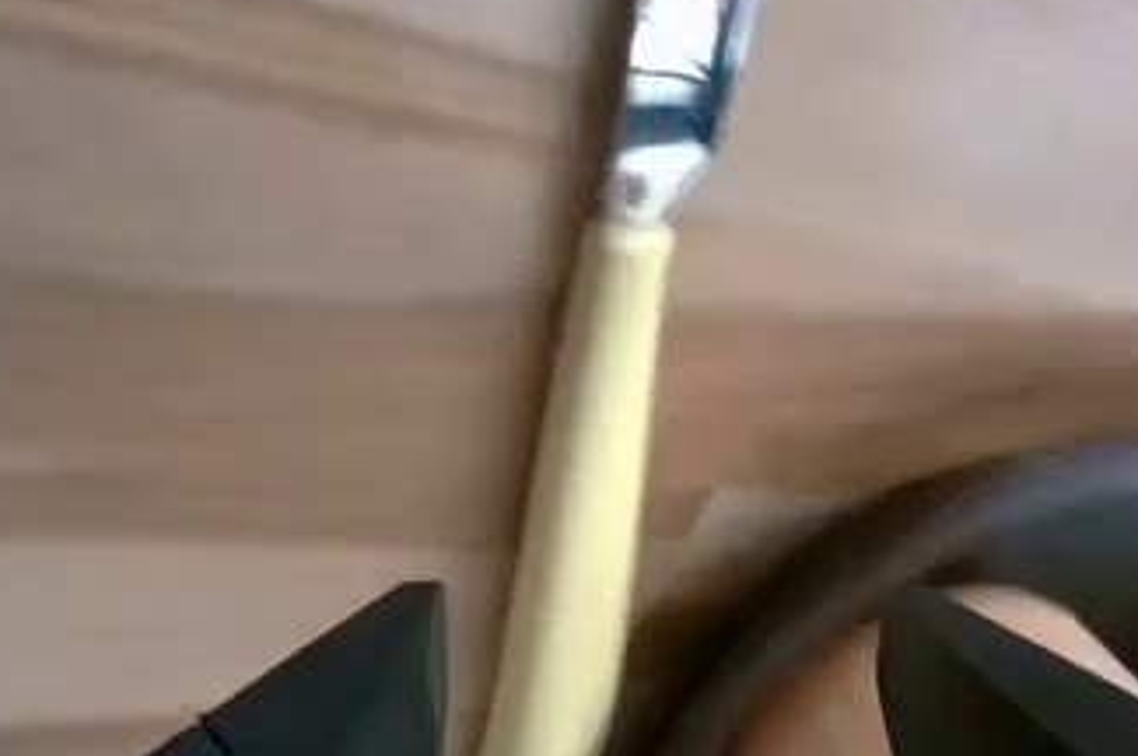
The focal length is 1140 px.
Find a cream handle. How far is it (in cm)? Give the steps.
Position in the image: (565, 628)
Edge pixels: (527, 516), (634, 537)
Apparent size = √((634 - 527)² + (537 - 516)²) = 109 px
Real size ≈ 1.6 cm
Distance = focal length × real size / apparent size = 1140 × 1.6 / 109 = 16.7 cm
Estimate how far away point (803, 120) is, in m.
0.138
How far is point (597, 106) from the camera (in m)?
0.125
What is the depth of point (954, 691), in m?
0.089
